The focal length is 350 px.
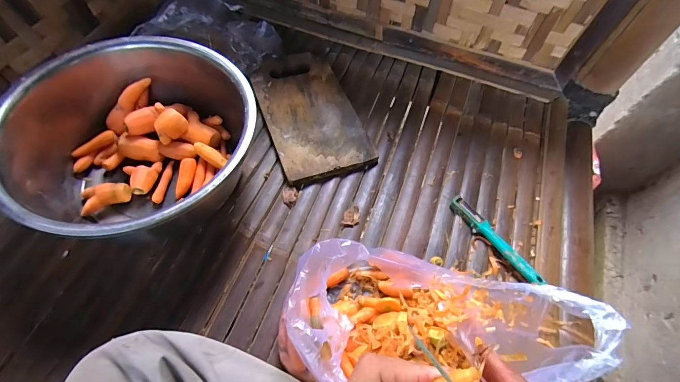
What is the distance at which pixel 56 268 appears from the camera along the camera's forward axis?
464mm

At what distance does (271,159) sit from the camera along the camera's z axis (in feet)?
1.905

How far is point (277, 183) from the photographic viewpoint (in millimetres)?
555

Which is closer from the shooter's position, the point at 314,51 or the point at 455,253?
the point at 455,253

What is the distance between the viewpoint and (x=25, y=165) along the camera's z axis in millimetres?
444

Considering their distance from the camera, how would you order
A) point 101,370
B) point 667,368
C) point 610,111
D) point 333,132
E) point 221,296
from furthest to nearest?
1. point 610,111
2. point 667,368
3. point 333,132
4. point 221,296
5. point 101,370

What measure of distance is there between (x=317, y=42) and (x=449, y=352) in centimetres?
63.2

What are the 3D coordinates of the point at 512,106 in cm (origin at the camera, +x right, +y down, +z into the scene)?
(33.2, -16.3, 67.4)

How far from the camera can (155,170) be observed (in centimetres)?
52.1

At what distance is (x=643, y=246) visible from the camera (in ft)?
3.349

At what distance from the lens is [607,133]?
104.7cm

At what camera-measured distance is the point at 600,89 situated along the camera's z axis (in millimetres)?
637

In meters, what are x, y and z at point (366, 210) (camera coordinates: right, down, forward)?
(0.041, 0.030, 0.545)

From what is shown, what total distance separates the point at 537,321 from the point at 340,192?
12.56 inches

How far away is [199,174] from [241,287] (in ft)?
0.614

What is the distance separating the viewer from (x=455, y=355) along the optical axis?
38.2 centimetres

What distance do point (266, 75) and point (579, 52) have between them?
559mm

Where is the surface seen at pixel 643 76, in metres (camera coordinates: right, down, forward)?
(0.843, -0.318, 0.971)

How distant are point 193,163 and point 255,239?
0.511 feet

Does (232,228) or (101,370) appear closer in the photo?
(101,370)

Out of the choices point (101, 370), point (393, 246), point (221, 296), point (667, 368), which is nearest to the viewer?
point (101, 370)

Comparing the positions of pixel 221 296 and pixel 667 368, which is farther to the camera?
pixel 667 368

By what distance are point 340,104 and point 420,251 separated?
0.970ft
